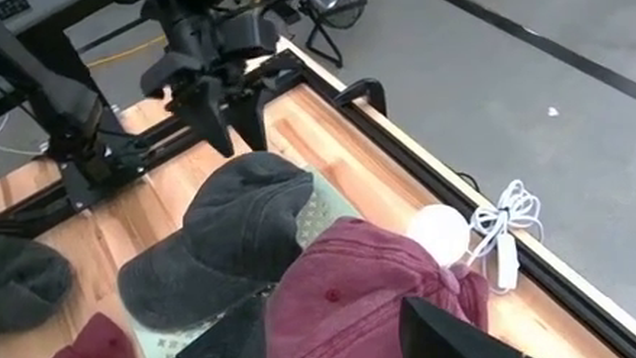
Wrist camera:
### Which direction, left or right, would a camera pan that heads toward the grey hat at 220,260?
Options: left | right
left

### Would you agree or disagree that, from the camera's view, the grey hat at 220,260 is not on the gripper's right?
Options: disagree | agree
agree

